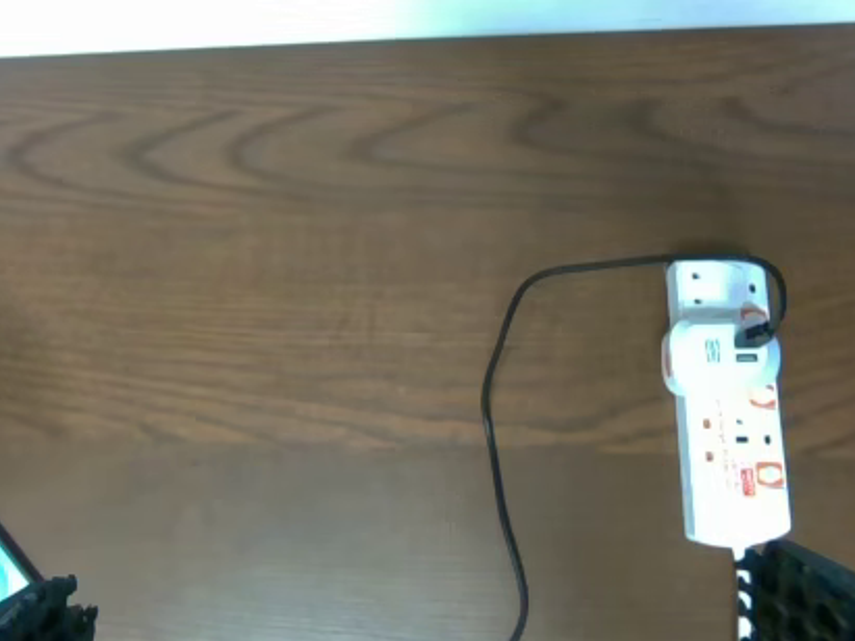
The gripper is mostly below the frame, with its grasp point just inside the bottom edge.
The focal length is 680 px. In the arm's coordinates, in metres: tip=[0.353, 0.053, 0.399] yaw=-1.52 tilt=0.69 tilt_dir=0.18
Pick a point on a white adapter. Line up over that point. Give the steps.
White adapter: pixel (720, 375)
Going straight down, the gripper lands at: (449, 563)
Gap right in the picture ≈ 0.178 m
Gap up in the picture ≈ 0.121 m
Picture right, in the arm's axes = (cos(yaw), sin(yaw)) = (cos(-1.52), sin(-1.52)) = (0.051, -0.999)
Picture up, in the arm's axes = (-sin(yaw), cos(yaw)) = (0.999, 0.051)
Move = gap right × picture right + gap up × picture up = 0.178 × (0.051, -0.999) + 0.121 × (0.999, 0.051) = (0.130, -0.172) m
Goal = tip + move = (0.353, 0.053) + (0.130, -0.172) = (0.483, -0.119) m
Length of the move = √(0.130² + (-0.172)²) = 0.216 m
Lined up before the move (within 0.02 m)? 0.216 ≥ 0.02, so no
